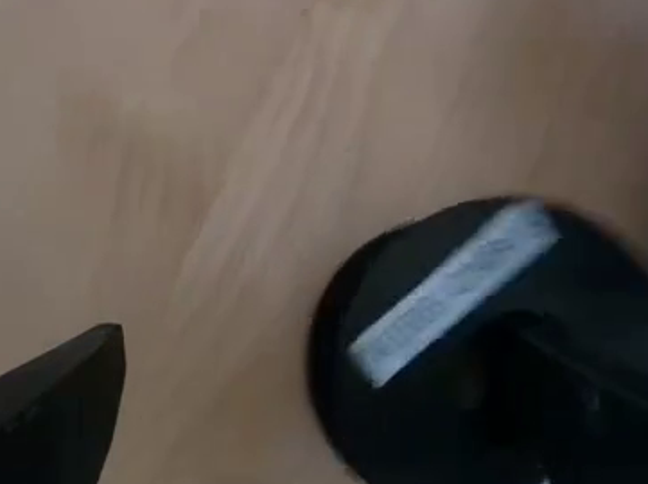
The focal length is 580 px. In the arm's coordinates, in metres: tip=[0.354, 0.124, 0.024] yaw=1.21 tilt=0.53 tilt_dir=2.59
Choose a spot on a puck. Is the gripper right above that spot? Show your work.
Puck: pixel (471, 345)
Spot straight below the gripper: (293, 352)
Error right in the image ≈ 0.027 m
Error up in the image ≈ 0.002 m
Image right, in the arm's axes = (cos(yaw), sin(yaw)) = (cos(1.21), sin(1.21)) = (0.353, 0.936)
Image up, in the arm's axes = (-sin(yaw), cos(yaw)) = (-0.936, 0.353)
Move = error right · image right + error up · image up = 0.027 · (0.353, 0.936) + 0.002 · (-0.936, 0.353) = (0.008, 0.026) m
Goal = tip + move = (0.354, 0.124) + (0.008, 0.026) = (0.362, 0.150) m
Length of the move = √(0.008² + 0.026²) = 0.027 m
Lined up (within 0.02 m)? 0.027 ≥ 0.02, so no
